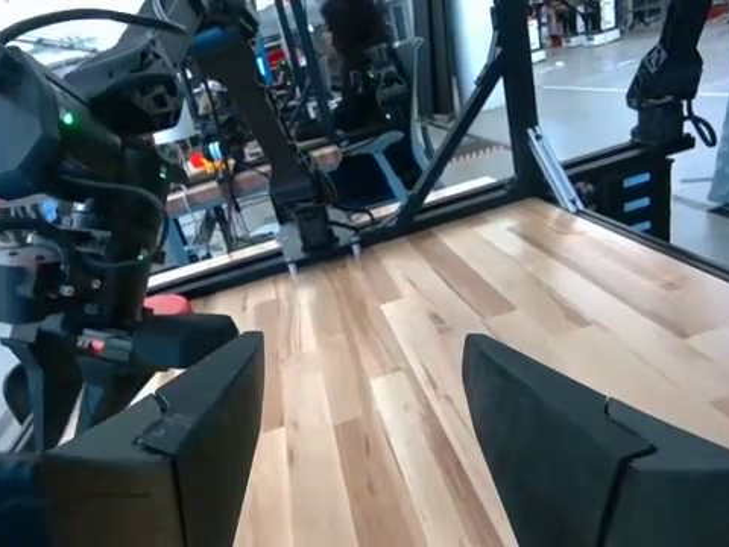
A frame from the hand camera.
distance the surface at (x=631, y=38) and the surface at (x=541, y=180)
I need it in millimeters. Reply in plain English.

Somewhere around 5599 millimetres.

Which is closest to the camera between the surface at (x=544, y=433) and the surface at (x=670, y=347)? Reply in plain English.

The surface at (x=544, y=433) is nearer the lens.

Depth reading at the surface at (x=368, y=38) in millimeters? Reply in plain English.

2054 millimetres or so.

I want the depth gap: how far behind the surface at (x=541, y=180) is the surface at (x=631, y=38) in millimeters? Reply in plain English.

4475 millimetres, approximately.

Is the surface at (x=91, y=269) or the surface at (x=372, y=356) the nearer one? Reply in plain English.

That's the surface at (x=91, y=269).

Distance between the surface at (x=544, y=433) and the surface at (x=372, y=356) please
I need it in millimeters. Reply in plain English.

About 464 millimetres.

